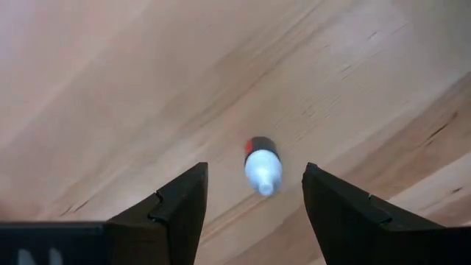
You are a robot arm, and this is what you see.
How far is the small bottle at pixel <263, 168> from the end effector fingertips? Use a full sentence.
The straight-line distance between the gripper tips and the small bottle at pixel <263, 168> is 0.4 centimeters.
